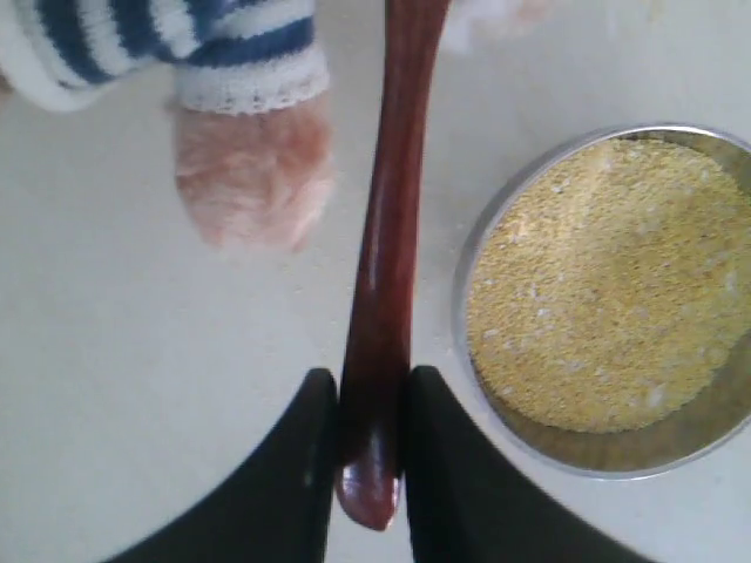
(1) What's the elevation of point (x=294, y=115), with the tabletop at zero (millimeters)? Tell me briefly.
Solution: Measured up from the tabletop, point (x=294, y=115) is at 89 millimetres.
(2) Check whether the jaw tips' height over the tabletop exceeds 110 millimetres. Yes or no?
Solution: Yes
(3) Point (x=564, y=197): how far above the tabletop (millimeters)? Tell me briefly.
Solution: Point (x=564, y=197) is 48 millimetres above the tabletop.
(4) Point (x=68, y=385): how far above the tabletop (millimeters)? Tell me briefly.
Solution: Point (x=68, y=385) is 0 millimetres above the tabletop.
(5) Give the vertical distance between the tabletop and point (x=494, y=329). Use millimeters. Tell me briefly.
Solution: Measured up from the tabletop, point (x=494, y=329) is at 47 millimetres.
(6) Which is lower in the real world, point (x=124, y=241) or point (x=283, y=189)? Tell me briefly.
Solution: Of point (x=124, y=241) and point (x=283, y=189), point (x=124, y=241) is lower.
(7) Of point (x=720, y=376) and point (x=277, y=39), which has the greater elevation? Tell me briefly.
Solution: The one that's higher is point (x=277, y=39).
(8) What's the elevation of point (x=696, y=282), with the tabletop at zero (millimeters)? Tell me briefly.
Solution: Point (x=696, y=282) is 42 millimetres above the tabletop.
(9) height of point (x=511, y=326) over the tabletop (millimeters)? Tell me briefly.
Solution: Point (x=511, y=326) is 46 millimetres above the tabletop.
